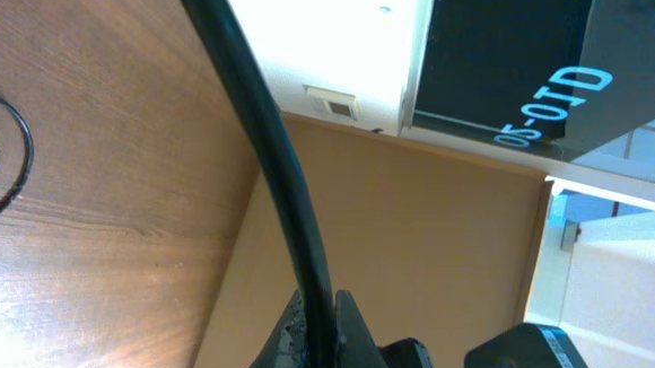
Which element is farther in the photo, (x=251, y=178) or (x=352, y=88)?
(x=251, y=178)

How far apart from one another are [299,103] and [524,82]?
0.56m

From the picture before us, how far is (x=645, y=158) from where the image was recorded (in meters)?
0.78

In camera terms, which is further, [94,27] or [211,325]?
[211,325]

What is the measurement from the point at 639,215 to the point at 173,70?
1634 mm

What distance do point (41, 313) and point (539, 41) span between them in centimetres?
81.6

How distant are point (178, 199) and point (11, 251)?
31.8 centimetres

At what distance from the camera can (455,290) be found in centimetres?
91.1

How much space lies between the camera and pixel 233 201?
38.73 inches

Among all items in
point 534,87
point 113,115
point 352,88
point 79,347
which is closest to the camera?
point 113,115

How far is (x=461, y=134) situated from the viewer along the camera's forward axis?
96.5 cm

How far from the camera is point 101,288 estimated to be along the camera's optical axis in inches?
23.55

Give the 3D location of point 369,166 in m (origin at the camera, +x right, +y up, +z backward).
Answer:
(0.117, 0.049, -1.021)

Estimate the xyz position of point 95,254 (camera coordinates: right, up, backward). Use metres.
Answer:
(-0.360, -0.109, -0.568)

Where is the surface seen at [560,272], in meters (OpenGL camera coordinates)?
(1.057, -0.402, -1.647)

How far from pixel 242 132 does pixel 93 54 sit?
0.47 m

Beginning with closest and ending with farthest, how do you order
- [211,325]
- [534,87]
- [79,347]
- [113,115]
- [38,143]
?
[38,143], [113,115], [79,347], [534,87], [211,325]

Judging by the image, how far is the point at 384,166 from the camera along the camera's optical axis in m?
1.01

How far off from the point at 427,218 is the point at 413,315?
0.25 meters

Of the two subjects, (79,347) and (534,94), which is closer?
(79,347)

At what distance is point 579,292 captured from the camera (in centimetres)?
162.2

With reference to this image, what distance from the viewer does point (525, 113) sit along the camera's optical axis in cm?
75.7

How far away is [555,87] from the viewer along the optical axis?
0.64 m
